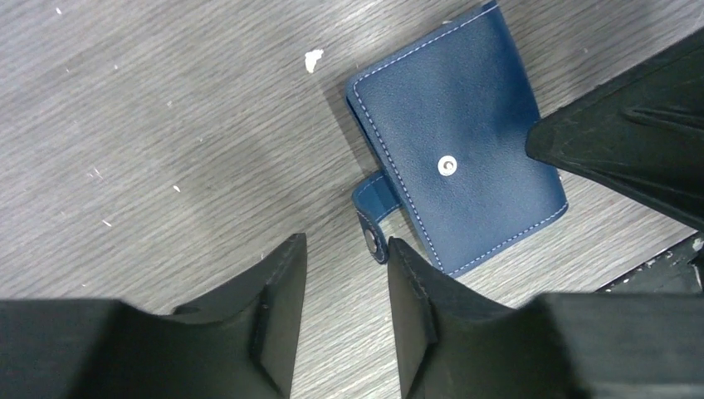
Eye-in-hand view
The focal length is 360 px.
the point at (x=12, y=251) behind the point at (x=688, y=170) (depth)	53 mm
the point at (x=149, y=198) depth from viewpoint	159 mm
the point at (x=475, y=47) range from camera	148 mm
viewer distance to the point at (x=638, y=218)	206 mm
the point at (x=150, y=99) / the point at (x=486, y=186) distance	151 mm
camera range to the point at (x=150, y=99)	149 mm
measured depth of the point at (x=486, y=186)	163 mm
